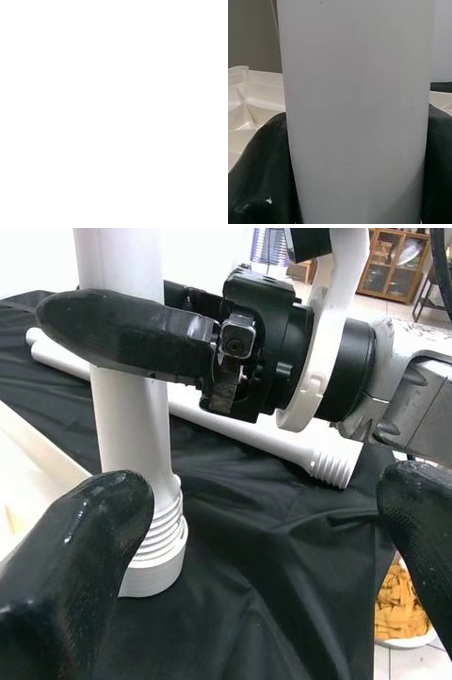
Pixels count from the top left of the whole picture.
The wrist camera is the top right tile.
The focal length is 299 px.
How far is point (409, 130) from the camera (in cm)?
6.2
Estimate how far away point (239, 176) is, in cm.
6.1
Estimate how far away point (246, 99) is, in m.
0.444
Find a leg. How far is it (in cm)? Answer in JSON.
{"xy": [355, 71], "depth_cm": 5.7}
